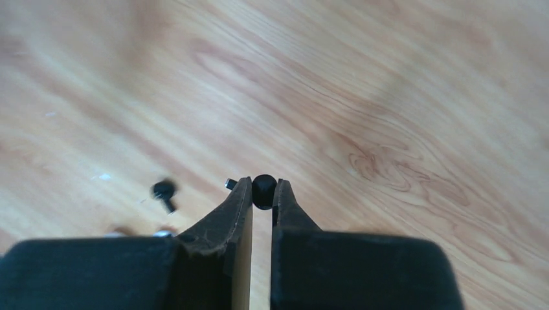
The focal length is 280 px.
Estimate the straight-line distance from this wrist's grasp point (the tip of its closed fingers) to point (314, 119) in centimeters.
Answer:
6.4

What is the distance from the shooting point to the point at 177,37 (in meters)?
0.19

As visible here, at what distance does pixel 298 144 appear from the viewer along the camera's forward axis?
194mm

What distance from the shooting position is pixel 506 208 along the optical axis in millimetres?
175

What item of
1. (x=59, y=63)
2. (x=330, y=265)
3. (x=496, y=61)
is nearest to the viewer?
(x=330, y=265)

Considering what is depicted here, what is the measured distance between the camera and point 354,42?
16.3cm

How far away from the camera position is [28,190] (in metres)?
0.28

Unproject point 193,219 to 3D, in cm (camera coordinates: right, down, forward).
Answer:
(-6.8, 5.8, 24.3)

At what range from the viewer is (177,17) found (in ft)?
0.60

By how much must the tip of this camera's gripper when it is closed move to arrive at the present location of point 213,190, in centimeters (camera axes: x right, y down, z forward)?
(-4.2, 1.2, 7.7)

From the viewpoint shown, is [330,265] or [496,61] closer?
[330,265]

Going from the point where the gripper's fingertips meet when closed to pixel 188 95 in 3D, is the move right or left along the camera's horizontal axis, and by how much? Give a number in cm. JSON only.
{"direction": "left", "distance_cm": 5.4}

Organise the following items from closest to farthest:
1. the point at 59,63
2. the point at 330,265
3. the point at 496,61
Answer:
the point at 330,265 < the point at 496,61 < the point at 59,63

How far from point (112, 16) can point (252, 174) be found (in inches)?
5.90

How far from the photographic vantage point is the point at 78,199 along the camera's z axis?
0.27 metres

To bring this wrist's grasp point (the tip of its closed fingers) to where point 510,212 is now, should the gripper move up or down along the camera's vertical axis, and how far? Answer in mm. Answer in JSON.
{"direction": "down", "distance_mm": 20}

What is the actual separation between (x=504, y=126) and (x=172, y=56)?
0.21 m

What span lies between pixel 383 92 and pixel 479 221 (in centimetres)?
10.9

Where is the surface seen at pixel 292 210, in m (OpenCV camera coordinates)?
(0.008, 0.020, 0.099)

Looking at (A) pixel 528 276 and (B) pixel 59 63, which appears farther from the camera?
(B) pixel 59 63

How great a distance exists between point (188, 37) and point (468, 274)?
258mm

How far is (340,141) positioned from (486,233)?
4.57 inches

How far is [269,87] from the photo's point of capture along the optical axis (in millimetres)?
185

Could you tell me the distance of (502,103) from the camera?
0.15 m

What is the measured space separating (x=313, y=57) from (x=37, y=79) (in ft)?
0.75

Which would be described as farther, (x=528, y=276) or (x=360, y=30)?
(x=528, y=276)

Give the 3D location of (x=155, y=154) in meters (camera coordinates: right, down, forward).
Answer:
(-0.095, 0.001, 0.228)
